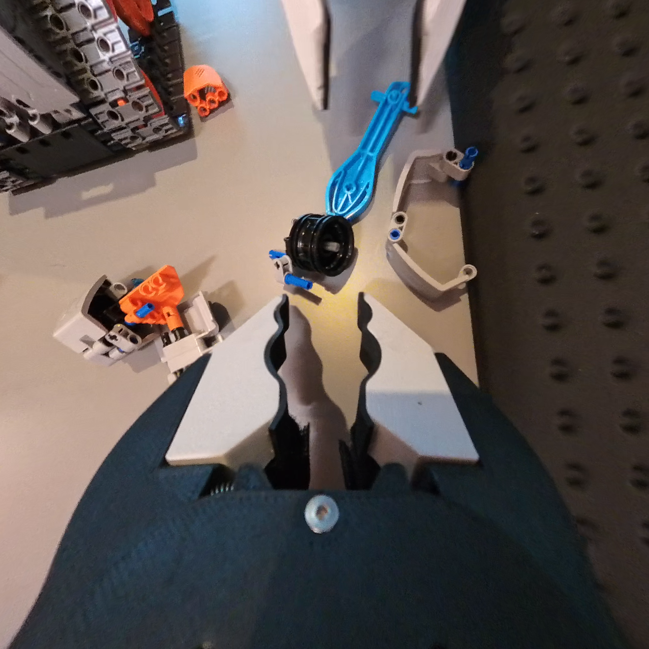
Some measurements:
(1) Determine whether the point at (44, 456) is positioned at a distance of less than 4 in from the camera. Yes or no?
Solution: no
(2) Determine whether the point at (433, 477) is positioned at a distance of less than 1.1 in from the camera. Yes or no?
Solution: no
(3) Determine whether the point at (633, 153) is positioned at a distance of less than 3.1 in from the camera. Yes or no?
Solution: no
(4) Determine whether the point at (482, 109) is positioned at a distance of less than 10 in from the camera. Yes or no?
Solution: yes
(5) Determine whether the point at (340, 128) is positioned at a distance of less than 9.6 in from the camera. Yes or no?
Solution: yes
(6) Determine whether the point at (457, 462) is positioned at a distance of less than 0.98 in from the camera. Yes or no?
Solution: no
